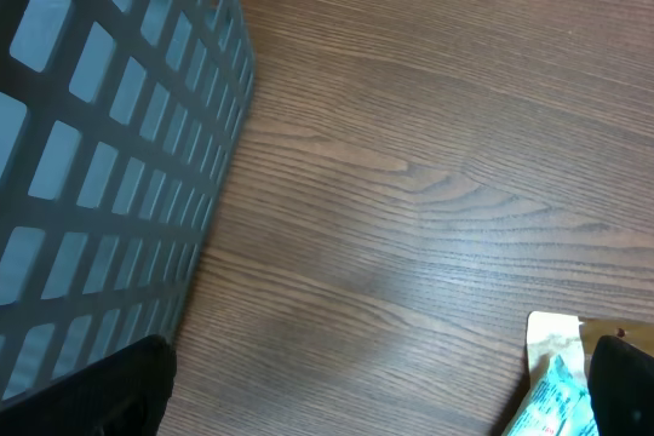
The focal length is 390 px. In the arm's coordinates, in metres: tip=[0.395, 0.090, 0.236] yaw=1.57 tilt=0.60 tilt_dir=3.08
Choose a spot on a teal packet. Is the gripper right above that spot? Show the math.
Teal packet: at (556, 413)
Where the gripper would land: (362, 300)
Gap right in the image ≈ 0.148 m
Gap up in the image ≈ -0.083 m
Image right, in the arm's axes = (cos(yaw), sin(yaw)) = (cos(1.57), sin(1.57)) = (0.001, 1.000)
Image up, in the arm's axes = (-sin(yaw), cos(yaw)) = (-1.000, 0.001)
Move = gap right * image right + gap up * image up = 0.148 * (0.001, 1.000) + (-0.083) * (-1.000, 0.001) = (0.083, 0.148) m
Target = tip + move = (0.395, 0.090) + (0.083, 0.148) = (0.478, 0.238) m
Distance to move = sqrt(0.083^2 + 0.148^2) = 0.170 m
Lined up (within 0.02 m)? 0.170 >= 0.02, so no
